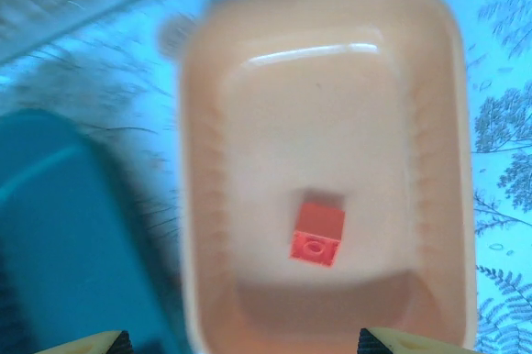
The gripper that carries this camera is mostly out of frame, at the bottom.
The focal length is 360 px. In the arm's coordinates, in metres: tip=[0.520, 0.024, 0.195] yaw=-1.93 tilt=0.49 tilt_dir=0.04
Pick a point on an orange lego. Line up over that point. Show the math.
Orange lego: at (318, 227)
Where the gripper would land: (291, 258)
Error right in the image ~ 0.021 m
Error up in the image ~ 0.024 m
Image right, in the arm's axes = (cos(yaw), sin(yaw)) = (cos(-1.93), sin(-1.93)) = (-0.352, -0.936)
Image up, in the arm's axes = (-sin(yaw), cos(yaw)) = (0.936, -0.352)
Move = error right * image right + error up * image up = 0.021 * (-0.352, -0.936) + 0.024 * (0.936, -0.352) = (0.015, -0.028) m
Target = tip + move = (0.520, 0.024) + (0.015, -0.028) = (0.535, -0.004) m
Distance to move = sqrt(0.015**2 + (-0.028)**2) = 0.032 m
Lined up to begin with (within 0.02 m)? 0.032 >= 0.02, so no
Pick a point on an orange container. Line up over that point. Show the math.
Orange container: at (325, 97)
Where the gripper would land: (291, 258)
Error right in the image ~ 0.028 m
Error up in the image ~ 0.118 m
Image right, in the arm's axes = (cos(yaw), sin(yaw)) = (cos(-1.93), sin(-1.93)) = (-0.352, -0.936)
Image up, in the arm's axes = (-sin(yaw), cos(yaw)) = (0.936, -0.352)
Move = error right * image right + error up * image up = 0.028 * (-0.352, -0.936) + 0.118 * (0.936, -0.352) = (0.101, -0.068) m
Target = tip + move = (0.520, 0.024) + (0.101, -0.068) = (0.621, -0.044) m
Distance to move = sqrt(0.101**2 + (-0.068)**2) = 0.122 m
Lined up to begin with (within 0.02 m)? 0.122 >= 0.02, so no
